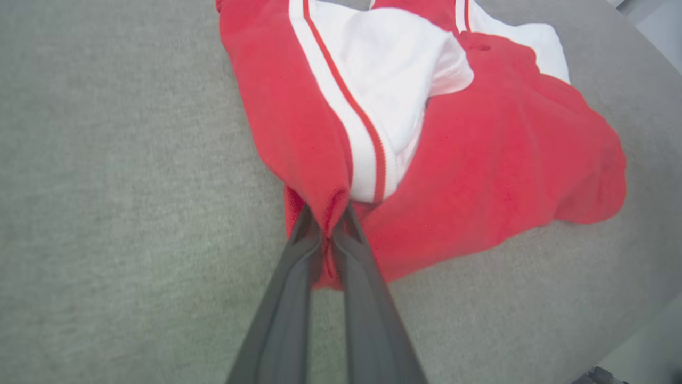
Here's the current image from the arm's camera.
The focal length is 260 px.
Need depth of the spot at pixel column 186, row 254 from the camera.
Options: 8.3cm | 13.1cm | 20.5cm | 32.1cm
13.1cm
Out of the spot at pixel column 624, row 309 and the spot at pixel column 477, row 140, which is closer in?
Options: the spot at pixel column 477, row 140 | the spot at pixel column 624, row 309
the spot at pixel column 477, row 140
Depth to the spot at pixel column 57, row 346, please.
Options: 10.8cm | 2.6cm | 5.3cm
10.8cm
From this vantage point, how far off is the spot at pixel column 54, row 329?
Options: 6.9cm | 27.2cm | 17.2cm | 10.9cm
10.9cm
